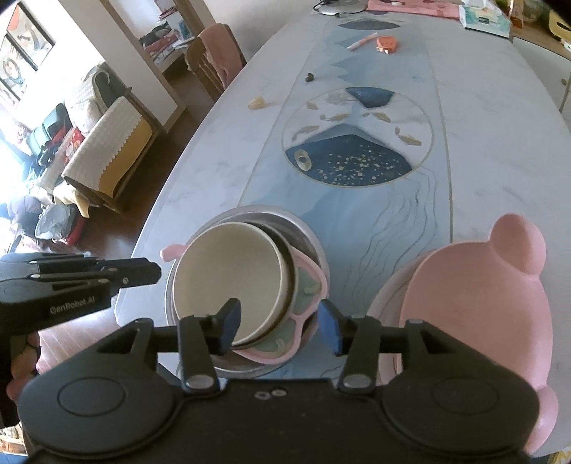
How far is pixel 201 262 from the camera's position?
21.9cm

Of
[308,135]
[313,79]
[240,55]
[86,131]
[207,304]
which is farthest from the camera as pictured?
[86,131]

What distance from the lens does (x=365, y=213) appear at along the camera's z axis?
1.040 feet

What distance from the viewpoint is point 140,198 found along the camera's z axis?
174.7cm

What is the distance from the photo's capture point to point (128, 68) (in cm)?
149.5

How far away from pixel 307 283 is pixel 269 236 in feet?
0.17

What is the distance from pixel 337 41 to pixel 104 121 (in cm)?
162.2

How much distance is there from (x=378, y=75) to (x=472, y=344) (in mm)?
494

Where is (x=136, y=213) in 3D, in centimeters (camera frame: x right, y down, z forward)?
(-101.9, -20.7, 168.6)

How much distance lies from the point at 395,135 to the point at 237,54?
3.595 feet

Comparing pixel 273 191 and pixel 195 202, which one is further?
pixel 195 202

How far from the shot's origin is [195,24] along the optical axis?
1940mm

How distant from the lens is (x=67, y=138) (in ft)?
5.58

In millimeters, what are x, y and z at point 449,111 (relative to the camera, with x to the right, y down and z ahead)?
(285, -223, 341)

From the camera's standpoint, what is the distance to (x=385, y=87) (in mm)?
407

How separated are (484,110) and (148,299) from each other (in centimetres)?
64.8

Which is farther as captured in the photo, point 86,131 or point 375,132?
point 86,131

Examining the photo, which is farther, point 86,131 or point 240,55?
point 86,131

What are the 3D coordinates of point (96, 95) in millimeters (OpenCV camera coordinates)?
(-1323, -1062, 1351)

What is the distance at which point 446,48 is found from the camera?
42.0cm

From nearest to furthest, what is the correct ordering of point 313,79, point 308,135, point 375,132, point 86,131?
1. point 375,132
2. point 308,135
3. point 313,79
4. point 86,131

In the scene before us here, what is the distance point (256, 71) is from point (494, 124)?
55.1 cm

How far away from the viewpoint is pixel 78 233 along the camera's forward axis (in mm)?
1863
